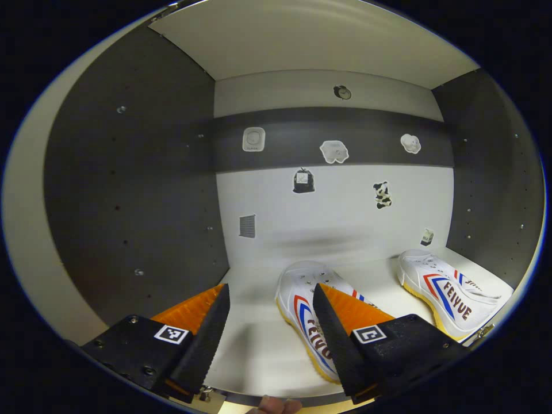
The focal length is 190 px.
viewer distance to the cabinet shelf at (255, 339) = 16 cm
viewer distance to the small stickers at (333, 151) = 33 cm
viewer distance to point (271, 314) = 21 cm
